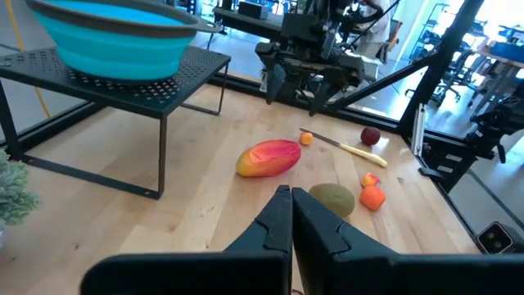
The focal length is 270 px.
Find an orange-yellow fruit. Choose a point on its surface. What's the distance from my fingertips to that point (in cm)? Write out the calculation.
Where the fingertips would meet: at (288, 196), depth ≈ 11.0 cm
Orange-yellow fruit: at (372, 195), depth ≈ 44.8 cm
Ahead = object depth − fingertip depth = 44.8 − 11.0 = 33.8 cm
Right of the fingertips ≈ 17.3 cm
Down from the fingertips ≈ 5.8 cm
Total distance = √(ahead² + right² + down²) = √(33.8² + 17.3² + 5.8²) = 38.4 cm
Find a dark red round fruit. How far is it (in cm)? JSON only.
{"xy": [370, 135], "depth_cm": 65.9}
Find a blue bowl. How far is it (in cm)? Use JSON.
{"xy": [123, 39], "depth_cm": 27.1}
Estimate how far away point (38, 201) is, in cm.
24.5
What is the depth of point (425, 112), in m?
0.730
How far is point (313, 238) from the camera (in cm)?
7.0
